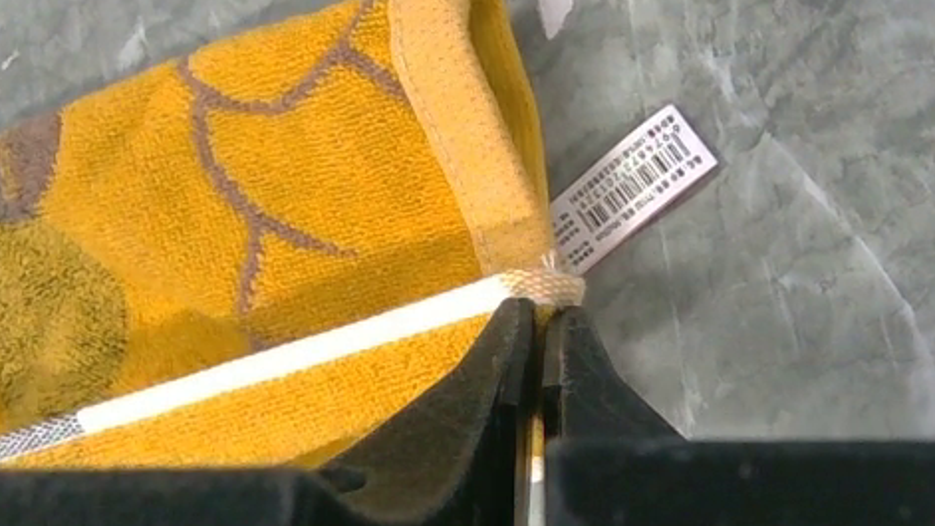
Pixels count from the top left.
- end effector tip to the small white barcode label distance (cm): 4
